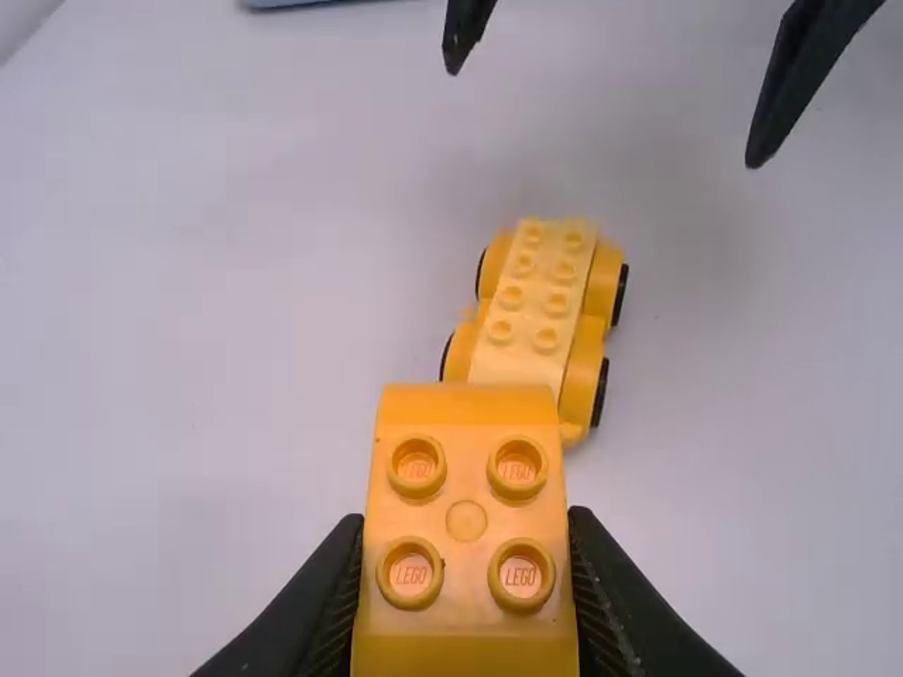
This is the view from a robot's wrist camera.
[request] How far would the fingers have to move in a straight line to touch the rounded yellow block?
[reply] about 1.0 centimetres
